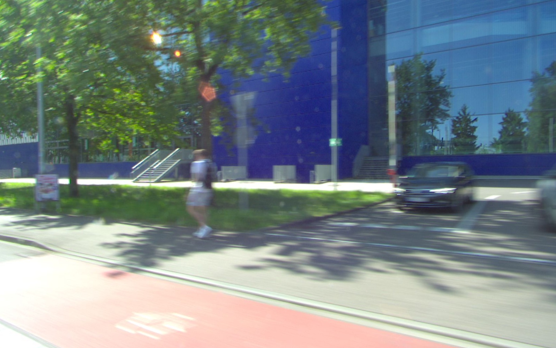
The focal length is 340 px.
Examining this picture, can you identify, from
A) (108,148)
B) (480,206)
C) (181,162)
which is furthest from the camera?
(181,162)

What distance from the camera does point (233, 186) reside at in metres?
22.7

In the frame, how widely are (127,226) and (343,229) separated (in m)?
5.34

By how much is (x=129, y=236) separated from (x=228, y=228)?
2.18 metres

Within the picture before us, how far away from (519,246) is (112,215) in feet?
32.6

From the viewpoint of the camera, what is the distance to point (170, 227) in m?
8.35

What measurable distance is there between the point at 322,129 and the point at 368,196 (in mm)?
12073

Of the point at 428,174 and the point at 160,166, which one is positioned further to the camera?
the point at 160,166

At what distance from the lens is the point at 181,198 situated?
16524mm

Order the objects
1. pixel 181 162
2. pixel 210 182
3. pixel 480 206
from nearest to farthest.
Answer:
pixel 210 182 < pixel 480 206 < pixel 181 162

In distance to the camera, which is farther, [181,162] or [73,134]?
[181,162]

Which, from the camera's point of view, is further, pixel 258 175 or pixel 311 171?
pixel 258 175

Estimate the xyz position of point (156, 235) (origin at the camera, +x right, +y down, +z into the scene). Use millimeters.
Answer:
(-2700, 1309, 7570)

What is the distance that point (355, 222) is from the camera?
9.09m

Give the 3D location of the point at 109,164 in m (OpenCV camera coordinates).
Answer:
(-19.40, -1.04, 39.05)

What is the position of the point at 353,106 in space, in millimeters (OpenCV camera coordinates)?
(5951, -5133, 27244)

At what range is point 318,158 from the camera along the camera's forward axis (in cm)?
2597

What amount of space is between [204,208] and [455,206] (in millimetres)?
7271

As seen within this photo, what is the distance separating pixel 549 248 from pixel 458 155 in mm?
23937

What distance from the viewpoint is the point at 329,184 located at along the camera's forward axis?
22506 millimetres

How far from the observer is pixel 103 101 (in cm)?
1849

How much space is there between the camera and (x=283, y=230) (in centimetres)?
791

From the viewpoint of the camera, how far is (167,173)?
1169 inches
